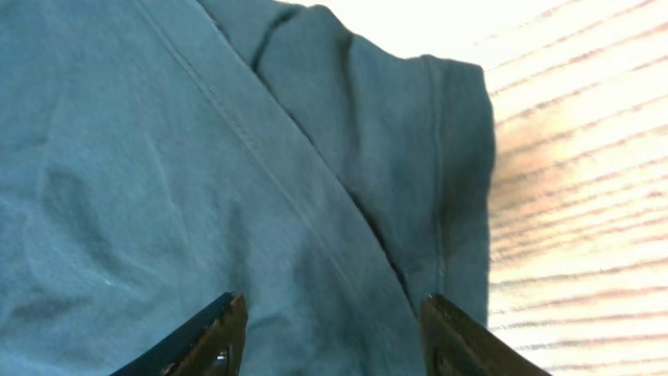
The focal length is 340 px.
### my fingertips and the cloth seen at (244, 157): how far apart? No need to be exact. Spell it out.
eighty-four millimetres

